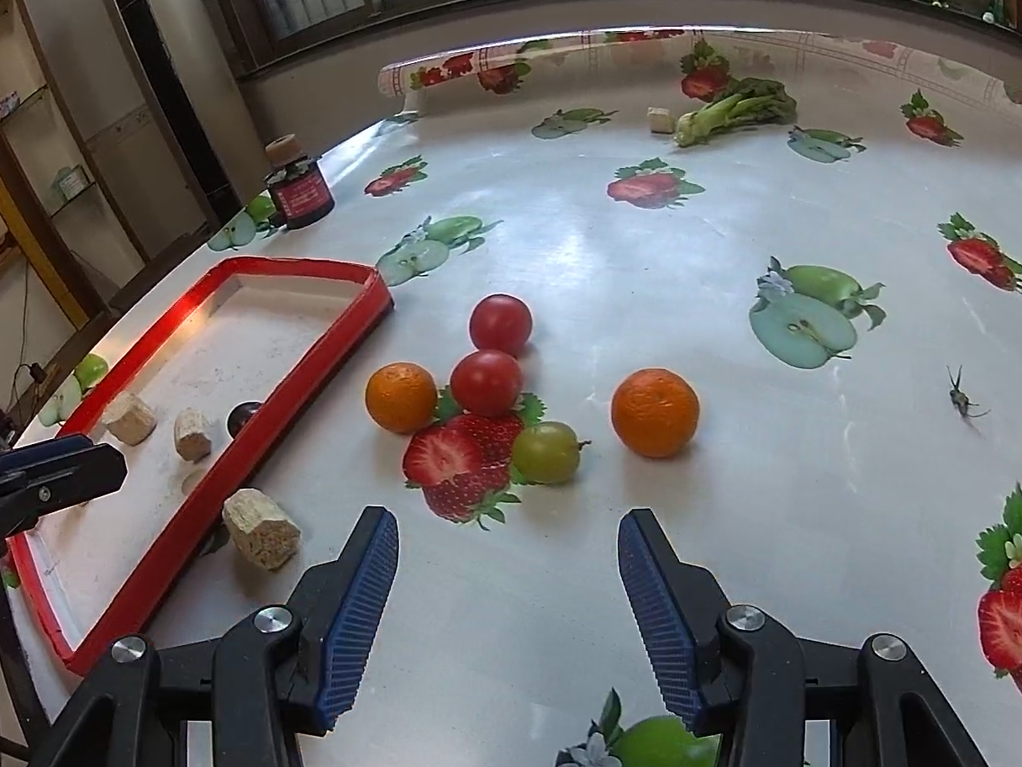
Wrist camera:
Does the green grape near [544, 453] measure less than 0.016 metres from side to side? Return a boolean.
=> False
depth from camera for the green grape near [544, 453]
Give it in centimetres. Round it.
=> 20 centimetres
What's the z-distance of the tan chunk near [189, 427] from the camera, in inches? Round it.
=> 10 inches
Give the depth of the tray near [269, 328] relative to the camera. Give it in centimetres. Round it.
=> 35 centimetres
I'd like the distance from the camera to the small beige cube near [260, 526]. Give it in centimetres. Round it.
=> 20 centimetres
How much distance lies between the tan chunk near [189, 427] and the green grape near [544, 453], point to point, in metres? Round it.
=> 0.21 metres
